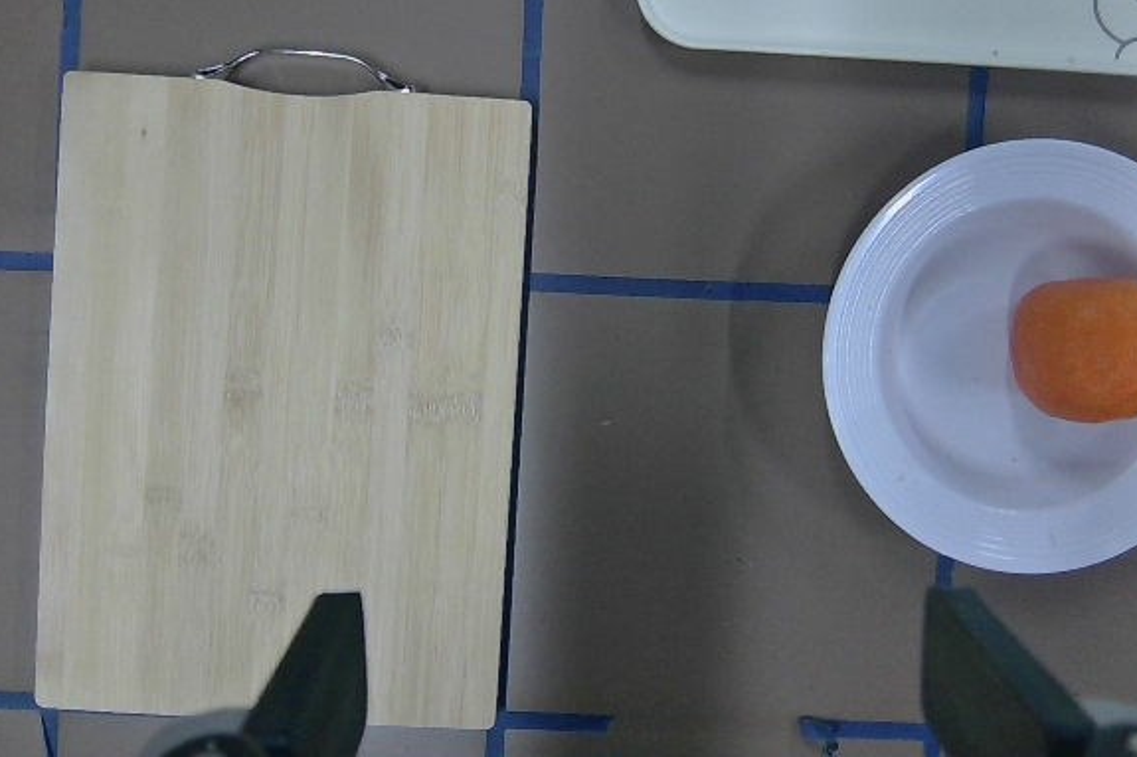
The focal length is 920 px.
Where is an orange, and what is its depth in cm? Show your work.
Location: (1094, 340)
Edge pixels: (1093, 279), (1093, 421)
Size in the image = 421 - 279 = 142 px
Actual size ≈ 6.9 cm
Depth = focal length × actual size / size in the image = 920 × 6.9 / 142 = 44.7 cm
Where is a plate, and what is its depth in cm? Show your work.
Location: (1009, 489)
Edge pixels: (1007, 143), (1007, 570)
Size in the image = 570 - 143 = 427 px
Actual size ≈ 21.8 cm
Depth = focal length × actual size / size in the image = 920 × 21.8 / 427 = 47.0 cm
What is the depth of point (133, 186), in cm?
46.7
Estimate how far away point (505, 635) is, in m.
0.496
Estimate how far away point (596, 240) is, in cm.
48.9
